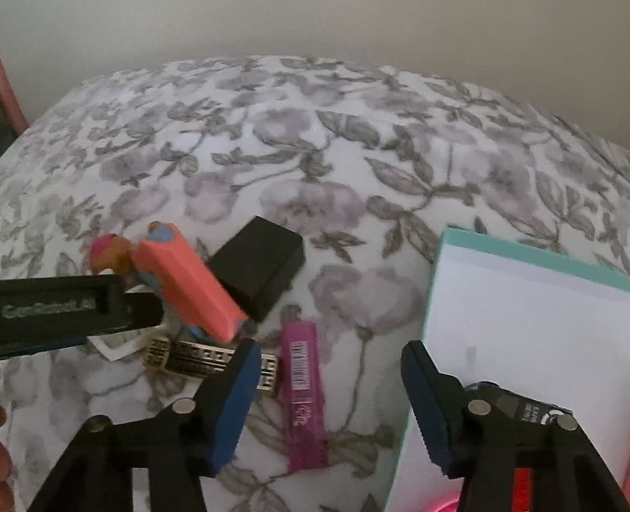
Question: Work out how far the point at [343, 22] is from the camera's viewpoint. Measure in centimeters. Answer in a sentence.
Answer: The distance from the camera to the point at [343, 22] is 36.3 cm.

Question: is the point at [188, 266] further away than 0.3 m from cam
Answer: No.

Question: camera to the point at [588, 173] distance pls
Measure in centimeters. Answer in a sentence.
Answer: The camera is separated from the point at [588, 173] by 23.9 cm.

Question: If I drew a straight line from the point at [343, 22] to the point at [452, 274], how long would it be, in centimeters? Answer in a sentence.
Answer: As the crow flies, the point at [343, 22] to the point at [452, 274] is 39.5 cm.

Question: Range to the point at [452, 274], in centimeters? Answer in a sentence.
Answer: From the viewpoint of this photo, the point at [452, 274] is 18.5 cm away.

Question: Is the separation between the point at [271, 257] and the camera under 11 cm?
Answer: No.

